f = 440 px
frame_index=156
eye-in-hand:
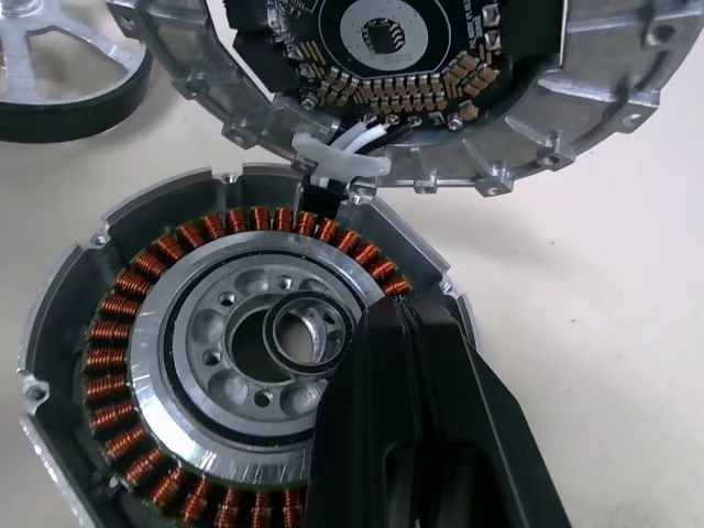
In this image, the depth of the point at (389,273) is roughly 11 cm.
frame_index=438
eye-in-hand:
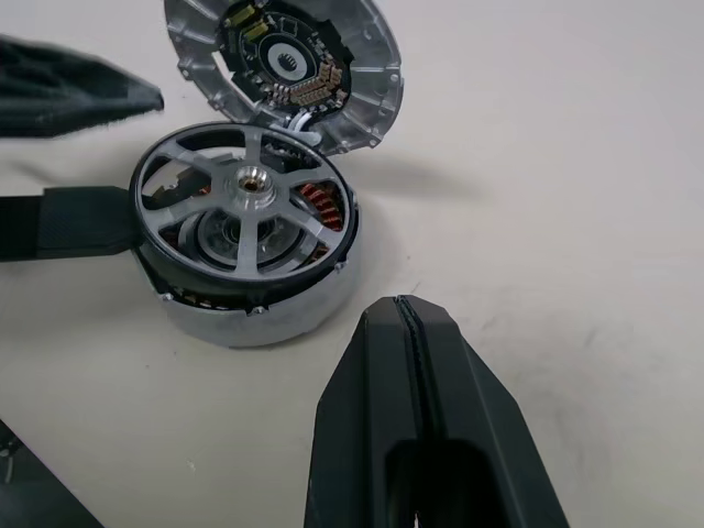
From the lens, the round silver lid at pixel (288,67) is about 16 cm away.
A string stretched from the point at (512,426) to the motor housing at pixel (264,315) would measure 10 cm.
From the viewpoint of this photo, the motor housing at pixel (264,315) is 15 cm away.
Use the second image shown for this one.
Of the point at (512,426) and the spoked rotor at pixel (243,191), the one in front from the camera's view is the point at (512,426).
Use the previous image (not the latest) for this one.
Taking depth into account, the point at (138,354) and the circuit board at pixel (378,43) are 8 cm apart.
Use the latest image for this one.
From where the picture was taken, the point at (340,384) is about 7 cm away.
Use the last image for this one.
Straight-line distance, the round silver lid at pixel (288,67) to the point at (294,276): 8 cm.
